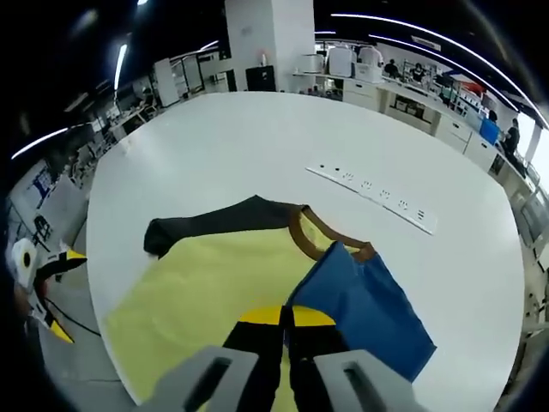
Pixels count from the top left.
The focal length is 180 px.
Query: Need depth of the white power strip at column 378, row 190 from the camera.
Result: Roughly 324 mm
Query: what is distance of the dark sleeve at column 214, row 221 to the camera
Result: Roughly 296 mm
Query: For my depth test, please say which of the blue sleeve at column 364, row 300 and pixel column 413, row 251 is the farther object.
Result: Pixel column 413, row 251
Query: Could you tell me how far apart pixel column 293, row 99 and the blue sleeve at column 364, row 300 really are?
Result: Roughly 893 mm
